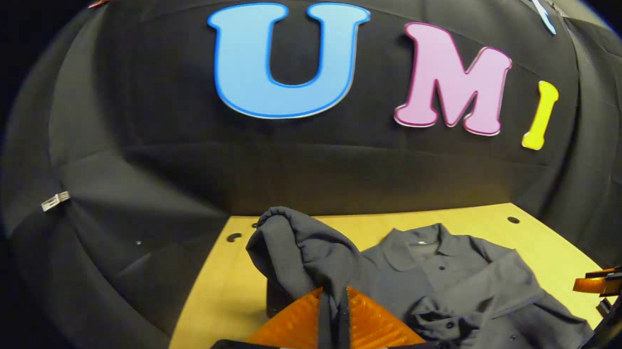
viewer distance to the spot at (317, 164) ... 0.55 meters
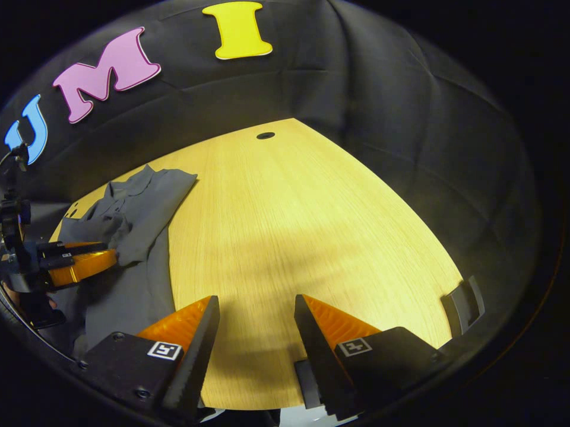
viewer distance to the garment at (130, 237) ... 0.24 meters
